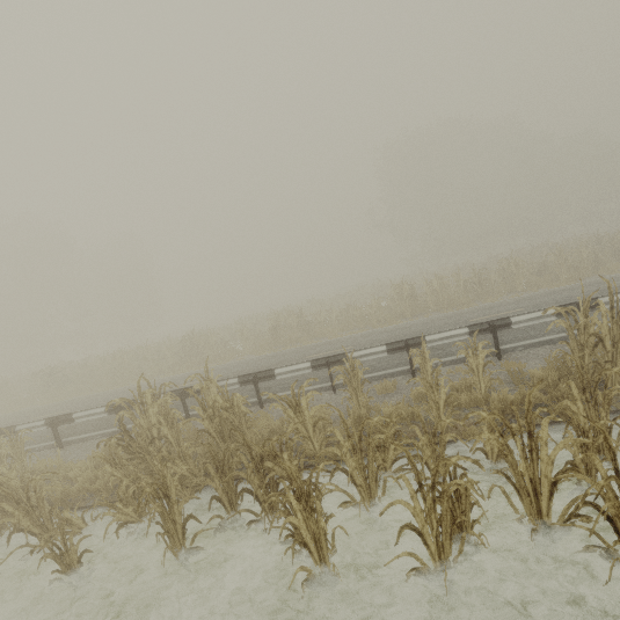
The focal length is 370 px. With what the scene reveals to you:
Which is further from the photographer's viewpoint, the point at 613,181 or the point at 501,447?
the point at 613,181

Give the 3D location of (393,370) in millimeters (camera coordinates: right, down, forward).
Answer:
(2176, 1625, 9792)

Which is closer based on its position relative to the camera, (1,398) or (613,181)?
(1,398)

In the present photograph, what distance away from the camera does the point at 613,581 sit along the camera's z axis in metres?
3.80

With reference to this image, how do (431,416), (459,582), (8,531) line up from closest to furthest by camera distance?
1. (459,582)
2. (431,416)
3. (8,531)

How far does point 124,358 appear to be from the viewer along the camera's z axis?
20.6 m

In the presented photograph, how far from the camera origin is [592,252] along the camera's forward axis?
2210cm

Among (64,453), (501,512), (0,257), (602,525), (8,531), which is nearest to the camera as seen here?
(602,525)

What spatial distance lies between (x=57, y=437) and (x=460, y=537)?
35.6 ft

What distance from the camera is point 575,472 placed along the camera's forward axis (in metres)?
3.89

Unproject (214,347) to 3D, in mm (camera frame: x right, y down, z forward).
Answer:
(-5418, 2176, 20712)

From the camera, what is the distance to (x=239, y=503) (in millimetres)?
6232

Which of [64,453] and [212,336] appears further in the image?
[212,336]

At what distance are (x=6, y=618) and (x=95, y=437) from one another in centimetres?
562

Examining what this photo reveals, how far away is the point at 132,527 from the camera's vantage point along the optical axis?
6.34m

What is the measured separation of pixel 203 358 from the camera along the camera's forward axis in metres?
20.9

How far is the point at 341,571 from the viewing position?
465cm

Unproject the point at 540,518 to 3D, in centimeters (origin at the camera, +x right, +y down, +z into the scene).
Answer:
(254, 232, 409)

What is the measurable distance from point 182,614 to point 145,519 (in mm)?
1956
